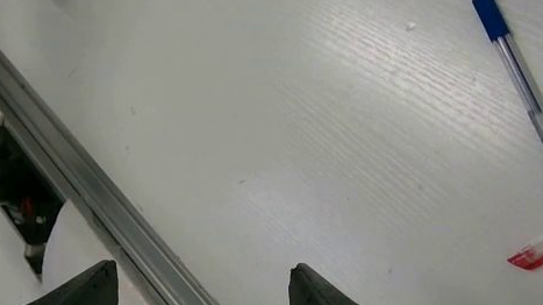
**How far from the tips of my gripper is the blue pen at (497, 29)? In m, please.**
~0.242 metres.

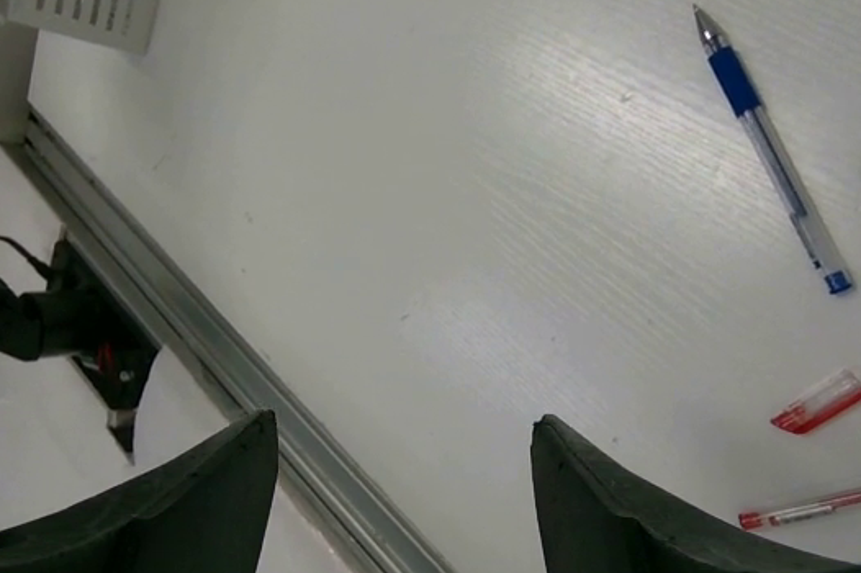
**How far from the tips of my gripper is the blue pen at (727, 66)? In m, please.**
~0.224 metres.

